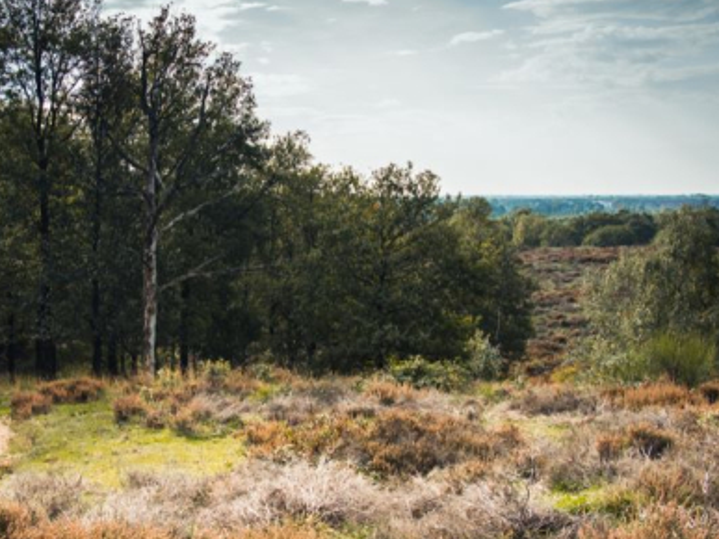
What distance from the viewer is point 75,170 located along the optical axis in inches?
912

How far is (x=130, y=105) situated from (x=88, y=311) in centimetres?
887

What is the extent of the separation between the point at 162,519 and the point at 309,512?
5.25 feet

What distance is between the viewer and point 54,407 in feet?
49.1

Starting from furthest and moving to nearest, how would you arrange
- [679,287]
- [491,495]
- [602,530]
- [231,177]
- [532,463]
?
[679,287] > [231,177] > [532,463] > [491,495] > [602,530]

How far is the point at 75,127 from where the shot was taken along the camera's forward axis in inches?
897

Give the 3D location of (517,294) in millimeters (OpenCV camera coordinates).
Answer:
(10470, 1724, 44778)

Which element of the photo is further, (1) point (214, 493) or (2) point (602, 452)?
(2) point (602, 452)

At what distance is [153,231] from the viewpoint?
2035 centimetres

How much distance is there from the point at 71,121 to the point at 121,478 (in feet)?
68.5

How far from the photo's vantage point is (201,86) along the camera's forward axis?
2083 centimetres

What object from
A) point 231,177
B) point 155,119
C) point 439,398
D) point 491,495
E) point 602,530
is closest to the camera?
point 602,530

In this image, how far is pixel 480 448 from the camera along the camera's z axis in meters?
9.14

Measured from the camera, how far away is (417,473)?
844cm

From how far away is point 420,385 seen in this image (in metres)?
15.9

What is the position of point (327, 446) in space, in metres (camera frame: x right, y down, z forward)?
(-0.55, 2.73, 9.24)

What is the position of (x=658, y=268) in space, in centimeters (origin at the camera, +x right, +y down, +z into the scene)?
(1751, -9, 4082)

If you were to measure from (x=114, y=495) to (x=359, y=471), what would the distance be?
3.37m

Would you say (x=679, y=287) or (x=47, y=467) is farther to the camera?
(x=679, y=287)

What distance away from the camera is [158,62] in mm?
20096

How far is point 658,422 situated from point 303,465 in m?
5.95

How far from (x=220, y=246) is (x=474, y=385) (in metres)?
14.7

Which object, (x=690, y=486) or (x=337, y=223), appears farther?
(x=337, y=223)
